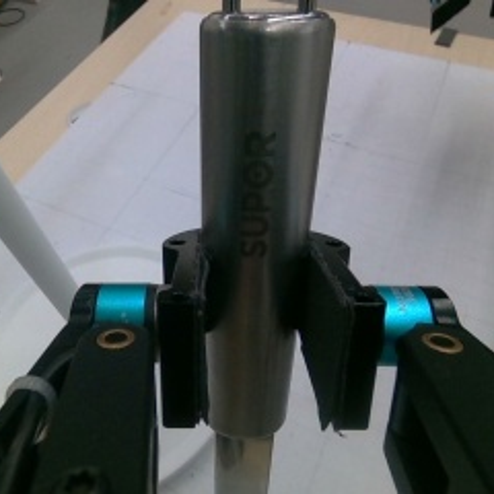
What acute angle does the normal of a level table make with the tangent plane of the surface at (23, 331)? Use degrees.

89 deg

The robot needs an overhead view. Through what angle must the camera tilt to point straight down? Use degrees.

35 deg

